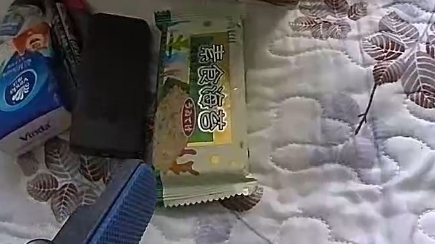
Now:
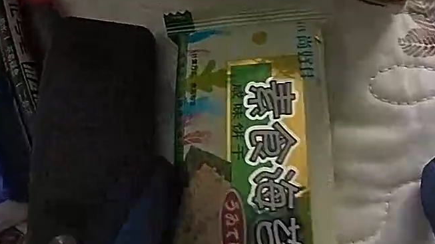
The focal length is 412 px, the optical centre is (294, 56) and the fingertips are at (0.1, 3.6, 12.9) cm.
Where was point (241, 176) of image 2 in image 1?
[194, 91]
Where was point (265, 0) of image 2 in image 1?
[213, 5]
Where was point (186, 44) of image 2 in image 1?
[166, 27]
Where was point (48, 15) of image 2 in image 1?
[83, 15]
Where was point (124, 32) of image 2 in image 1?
[131, 22]
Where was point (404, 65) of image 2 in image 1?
[291, 36]
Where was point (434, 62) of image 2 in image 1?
[309, 34]
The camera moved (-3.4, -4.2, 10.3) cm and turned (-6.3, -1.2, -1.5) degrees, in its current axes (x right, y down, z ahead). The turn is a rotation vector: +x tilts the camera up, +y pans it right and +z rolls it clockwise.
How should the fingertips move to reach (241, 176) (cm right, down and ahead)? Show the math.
In image 1: (194, 91)
Lens distortion: small
Without the rotation = (194, 91) rotated by (6.3, 1.2, 1.5) degrees = (203, 43)
Disparity in y = 43 − 176 = -133 px
Pixels from centre = 43 − 56 = -13 px
Depth = (focal length × move down − pixels from centre × move ahead) / disparity = (412 × (-4.2) − (-13) × 10.3) / (-133) = (-1730.4 − (-133.9)) / (-133) = -1596.5 / (-133) = 12.0 cm
Right of the camera = (x − centre x) × depth / focal length = (241 − 294) × 12.0 / 412 = -1.5 cm
Down from the camera = (y − centre y) × depth / focal length = (176 − 56) × 12.0 / 412 = 3.5 cm
Offset = (right, down, depth) − fingertips = (-1.5, 3.5, 12.0) − (0.1, 3.6, 12.9) = (-1.6, -0.1, -0.9) cm
Between the fingers? yes
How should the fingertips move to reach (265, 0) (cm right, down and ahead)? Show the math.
In image 1: (213, 5)
Lens distortion: small
Without the rotation = (213, 5) rotated by (6.3, 1.2, 1.5) degrees = (222, -44)
Disparity in y = -44 − 0 = -44 px
Pixels from centre = -44 − 56 = -100 px
Depth = (focal length × move down − pixels from centre × move ahead) / disparity = (412 × (-4.2) − (-100) × 10.3) / (-44) = (-1730.4 − (-1030)) / (-44) = -700.4 / (-44) = 15.9 cm
Right of the camera = (x − centre x) × depth / focal length = (265 − 294) × 15.9 / 412 = -1.1 cm
Down from the camera = (y − centre y) × depth / focal length = (0 − 56) × 15.9 / 412 = -2.2 cm
Offset = (right, down, depth) − fingertips = (-1.1, -2.2, 15.9) − (0.1, 3.6, 12.9) = (-1.2, -5.8, 3.0) cm
Between the fingers? no
